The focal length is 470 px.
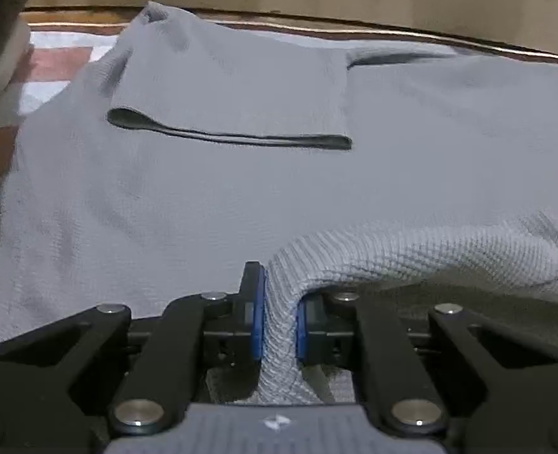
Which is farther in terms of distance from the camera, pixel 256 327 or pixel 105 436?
pixel 256 327

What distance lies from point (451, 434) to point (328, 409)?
1.9 cm

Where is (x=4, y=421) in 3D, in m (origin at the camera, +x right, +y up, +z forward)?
(-0.039, -0.029, 0.055)

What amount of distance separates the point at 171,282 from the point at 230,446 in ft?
0.520

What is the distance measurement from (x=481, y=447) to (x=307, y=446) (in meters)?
0.023

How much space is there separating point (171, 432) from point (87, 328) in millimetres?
39

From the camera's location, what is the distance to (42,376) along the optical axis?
0.068m

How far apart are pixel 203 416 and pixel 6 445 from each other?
0.029 m

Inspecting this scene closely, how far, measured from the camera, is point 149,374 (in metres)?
0.075

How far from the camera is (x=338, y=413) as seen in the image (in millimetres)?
67

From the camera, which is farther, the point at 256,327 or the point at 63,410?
the point at 256,327

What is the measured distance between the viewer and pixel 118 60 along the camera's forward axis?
342 millimetres

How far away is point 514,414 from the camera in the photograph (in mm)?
58

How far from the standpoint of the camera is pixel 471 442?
5.5 centimetres

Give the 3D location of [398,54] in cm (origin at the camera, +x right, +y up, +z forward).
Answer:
(11.5, 16.2, 41.9)

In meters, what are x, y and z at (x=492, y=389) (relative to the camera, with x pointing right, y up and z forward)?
(0.033, -0.026, 0.065)

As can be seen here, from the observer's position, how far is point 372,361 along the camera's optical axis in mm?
80

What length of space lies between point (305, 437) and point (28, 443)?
1.48 inches

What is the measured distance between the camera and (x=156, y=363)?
7.9 cm

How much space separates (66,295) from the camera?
20.8 centimetres
